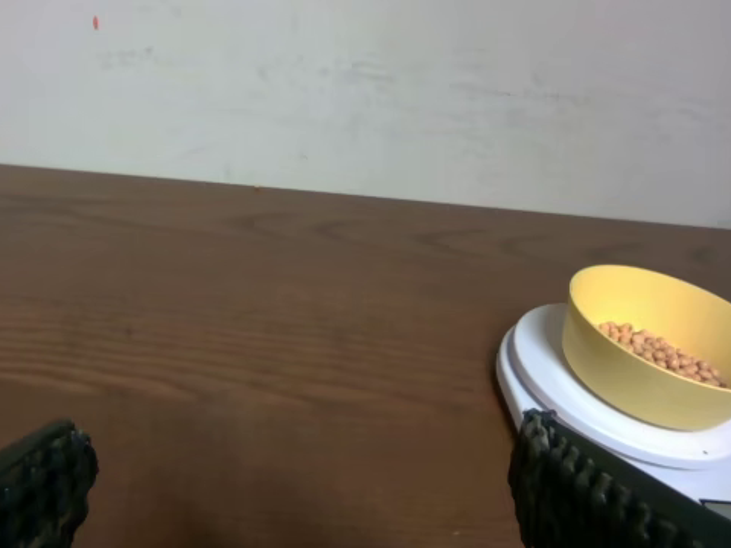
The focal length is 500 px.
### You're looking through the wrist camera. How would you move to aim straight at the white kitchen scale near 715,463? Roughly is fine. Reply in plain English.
That's 23 centimeters to the right and 14 centimeters down.

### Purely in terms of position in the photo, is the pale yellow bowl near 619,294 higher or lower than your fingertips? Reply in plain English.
The pale yellow bowl near 619,294 is higher in the photo.

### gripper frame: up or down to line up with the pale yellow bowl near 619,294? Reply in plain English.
In the end effector's frame, the vertical direction toward the pale yellow bowl near 619,294 is down.

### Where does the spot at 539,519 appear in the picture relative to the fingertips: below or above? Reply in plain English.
In the picture, the spot at 539,519 is below the fingertips.

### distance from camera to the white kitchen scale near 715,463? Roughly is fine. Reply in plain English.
Around 28 centimeters.

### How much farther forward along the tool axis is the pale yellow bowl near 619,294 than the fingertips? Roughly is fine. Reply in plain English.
That'd be 23 centimeters.

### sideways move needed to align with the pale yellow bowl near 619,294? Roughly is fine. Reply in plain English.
It comes to 22 centimeters to the right.

